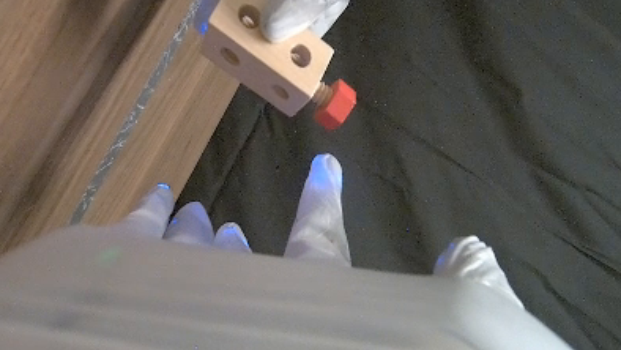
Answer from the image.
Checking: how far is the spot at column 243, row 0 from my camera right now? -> 0.174 meters
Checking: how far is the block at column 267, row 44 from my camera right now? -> 0.175 meters
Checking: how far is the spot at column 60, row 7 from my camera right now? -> 0.177 meters
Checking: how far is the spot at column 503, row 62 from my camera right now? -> 0.708 meters
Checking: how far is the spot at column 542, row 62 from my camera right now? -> 0.722 meters
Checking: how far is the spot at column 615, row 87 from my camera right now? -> 0.740 meters
